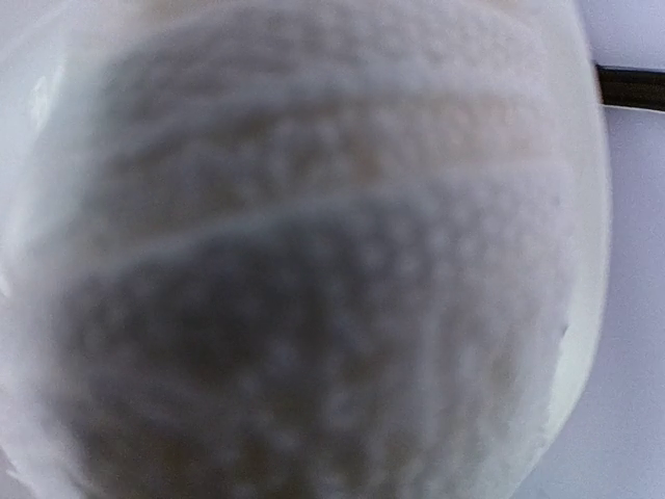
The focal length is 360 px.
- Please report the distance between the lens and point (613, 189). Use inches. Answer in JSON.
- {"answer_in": 10.4}
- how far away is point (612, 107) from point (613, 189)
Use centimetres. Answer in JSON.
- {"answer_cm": 9.7}
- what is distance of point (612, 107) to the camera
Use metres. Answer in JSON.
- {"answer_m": 0.271}
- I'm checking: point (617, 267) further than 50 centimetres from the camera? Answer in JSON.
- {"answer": false}
